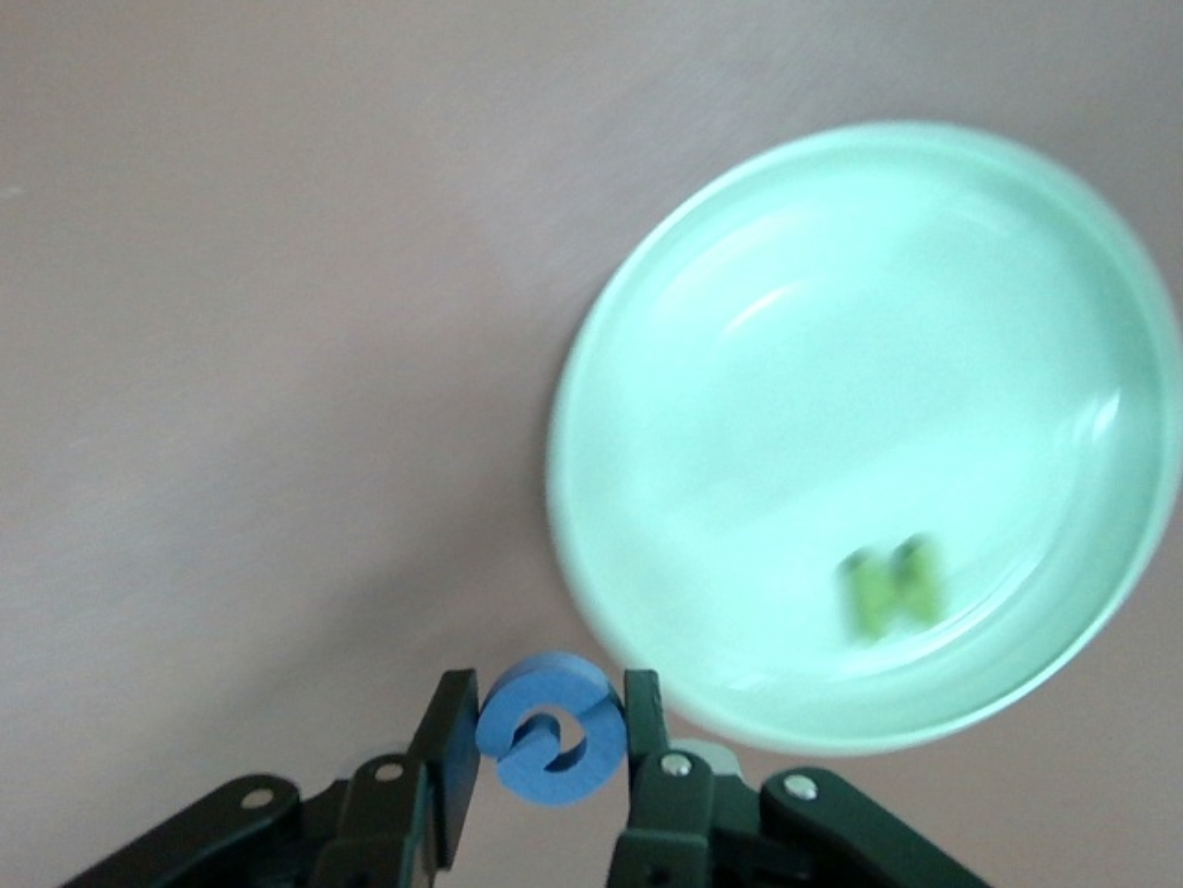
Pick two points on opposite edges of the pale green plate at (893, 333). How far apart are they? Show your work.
Physical span: about 20.0 cm
Edge pixels: (865, 126), (865, 752)
Apparent span = 752 - 126 = 626 px
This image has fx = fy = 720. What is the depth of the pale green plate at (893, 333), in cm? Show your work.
Depth = focal length * physical span / apparent span = 720 * 20.0 / 626 = 23.0 cm
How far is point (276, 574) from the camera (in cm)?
25.1
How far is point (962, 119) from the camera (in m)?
0.23
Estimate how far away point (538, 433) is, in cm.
24.5
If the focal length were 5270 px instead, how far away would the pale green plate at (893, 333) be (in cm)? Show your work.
Depth = focal length * physical span / apparent span = 5270 * 20.0 / 626 = 168.4 cm
